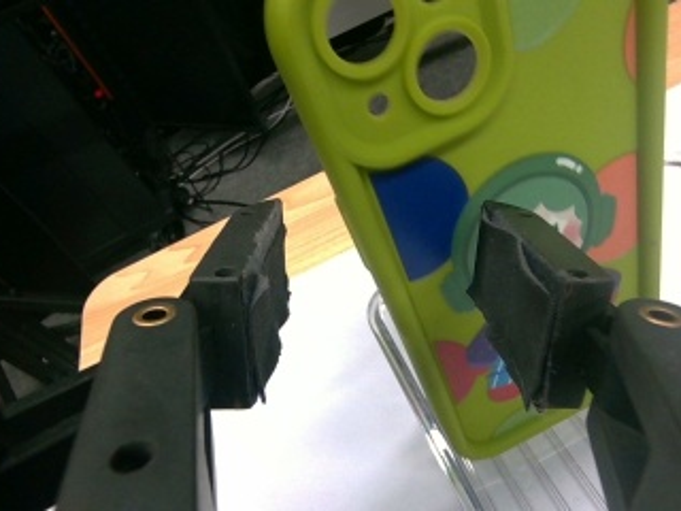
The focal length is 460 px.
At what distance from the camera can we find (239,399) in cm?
8.5

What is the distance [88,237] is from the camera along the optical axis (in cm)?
123.6

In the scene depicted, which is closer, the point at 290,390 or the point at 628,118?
the point at 628,118

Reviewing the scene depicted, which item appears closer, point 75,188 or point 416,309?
point 416,309

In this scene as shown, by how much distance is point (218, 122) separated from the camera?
5.180 ft

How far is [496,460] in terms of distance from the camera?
15.4 centimetres

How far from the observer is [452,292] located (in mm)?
116

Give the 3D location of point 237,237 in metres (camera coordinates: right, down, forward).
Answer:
(-0.022, -0.004, 0.099)

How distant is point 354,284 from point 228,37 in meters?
1.64

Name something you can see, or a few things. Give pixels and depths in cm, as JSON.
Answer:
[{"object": "case", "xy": [541, 109], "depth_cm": 9.7}]

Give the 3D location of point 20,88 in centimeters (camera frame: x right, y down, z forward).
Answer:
(-71.0, -37.1, 103.4)

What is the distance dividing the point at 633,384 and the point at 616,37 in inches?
2.83

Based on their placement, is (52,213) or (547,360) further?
(52,213)

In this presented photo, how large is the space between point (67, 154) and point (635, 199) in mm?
1284

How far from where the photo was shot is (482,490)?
0.15 m

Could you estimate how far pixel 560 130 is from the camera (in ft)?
0.33

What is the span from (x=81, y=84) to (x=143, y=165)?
0.32m

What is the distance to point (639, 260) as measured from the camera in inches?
5.00
